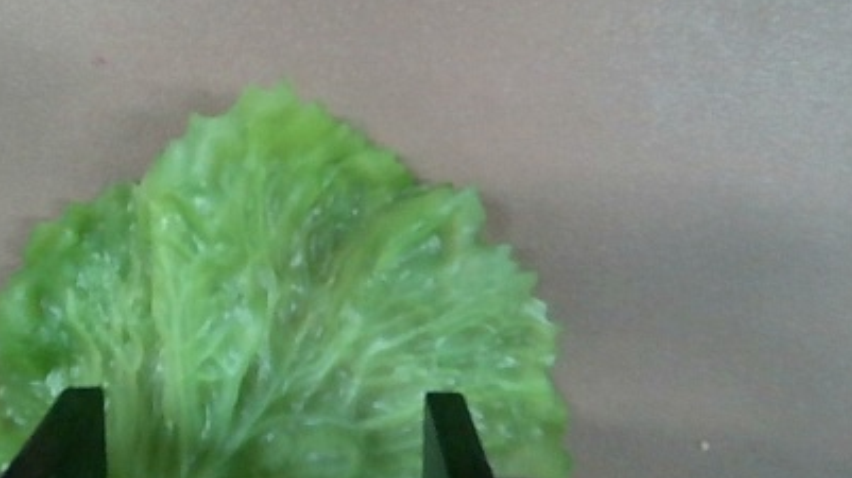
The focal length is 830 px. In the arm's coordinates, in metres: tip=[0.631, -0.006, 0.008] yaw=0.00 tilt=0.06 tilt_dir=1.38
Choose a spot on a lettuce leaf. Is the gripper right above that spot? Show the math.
Lettuce leaf: pixel (266, 300)
Spot straight below the gripper: (267, 432)
Offset right in the picture ≈ 0.000 m
Offset up in the picture ≈ 0.028 m
Picture right, in the arm's axes = (cos(yaw), sin(yaw)) = (cos(0.00), sin(0.00)) = (1.000, 0.000)
Picture up, in the arm's axes = (-sin(yaw), cos(yaw)) = (0.000, 1.000)
Move = offset right × picture right + offset up × picture up = 0.000 × (1.000, 0.000) + 0.028 × (0.000, 1.000) = (0.000, 0.028) m
Goal = tip + move = (0.631, -0.006) + (0.000, 0.028) = (0.631, 0.022) m
Length of the move = √(0.000² + 0.028²) = 0.028 m
Lined up (within 0.02 m)? 0.028 ≥ 0.02, so no
